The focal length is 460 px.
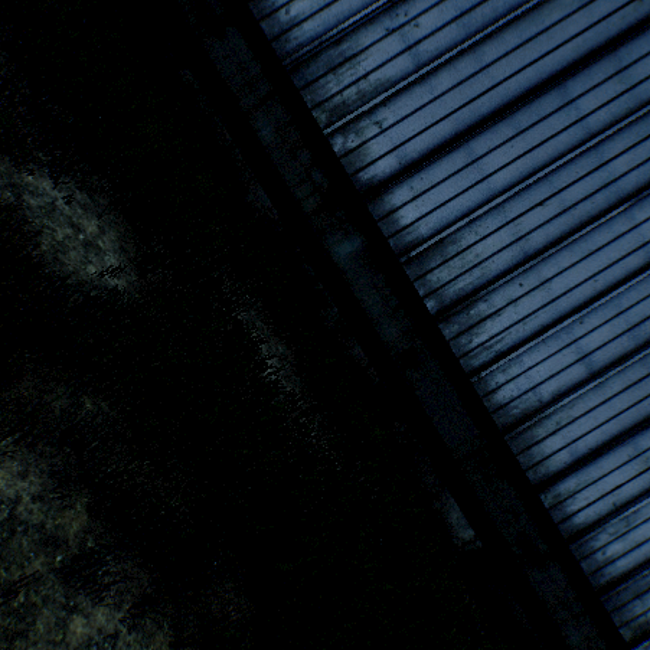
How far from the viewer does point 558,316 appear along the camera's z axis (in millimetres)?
9629

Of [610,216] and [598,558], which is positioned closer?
[610,216]

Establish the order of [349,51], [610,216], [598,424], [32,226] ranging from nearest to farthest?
[32,226] → [349,51] → [610,216] → [598,424]

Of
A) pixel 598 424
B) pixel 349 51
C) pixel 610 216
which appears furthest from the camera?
pixel 598 424

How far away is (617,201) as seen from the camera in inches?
368

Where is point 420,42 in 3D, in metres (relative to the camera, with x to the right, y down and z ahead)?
(1.84, -5.49, 8.62)

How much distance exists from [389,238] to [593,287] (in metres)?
4.36

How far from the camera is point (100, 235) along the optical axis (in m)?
4.62

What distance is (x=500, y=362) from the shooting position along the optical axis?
377 inches

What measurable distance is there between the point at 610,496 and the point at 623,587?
7.07 ft

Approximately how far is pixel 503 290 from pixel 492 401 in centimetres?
234

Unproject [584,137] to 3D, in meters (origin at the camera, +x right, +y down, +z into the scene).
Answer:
(5.20, -3.79, 9.10)

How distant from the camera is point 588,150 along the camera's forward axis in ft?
30.0

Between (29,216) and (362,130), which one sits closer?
(29,216)

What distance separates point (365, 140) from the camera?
8.85 metres

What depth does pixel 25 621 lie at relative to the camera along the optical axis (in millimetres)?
2464

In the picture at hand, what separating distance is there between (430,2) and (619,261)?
6414 mm

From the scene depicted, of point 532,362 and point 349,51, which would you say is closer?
point 349,51

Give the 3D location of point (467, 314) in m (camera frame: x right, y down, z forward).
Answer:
(2.93, -0.25, 9.51)

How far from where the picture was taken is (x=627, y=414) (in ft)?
33.0

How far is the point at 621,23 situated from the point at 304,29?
245 inches

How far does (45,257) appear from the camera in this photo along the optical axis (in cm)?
380

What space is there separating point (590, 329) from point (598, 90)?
4807 mm
